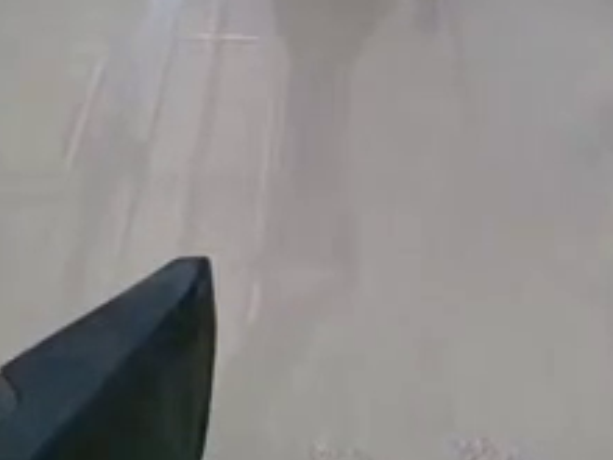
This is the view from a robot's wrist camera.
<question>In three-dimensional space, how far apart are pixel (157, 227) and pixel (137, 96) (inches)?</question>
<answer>3.3 inches</answer>
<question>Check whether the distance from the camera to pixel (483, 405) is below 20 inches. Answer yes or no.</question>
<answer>Yes</answer>
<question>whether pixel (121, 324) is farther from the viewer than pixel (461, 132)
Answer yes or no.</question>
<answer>No</answer>
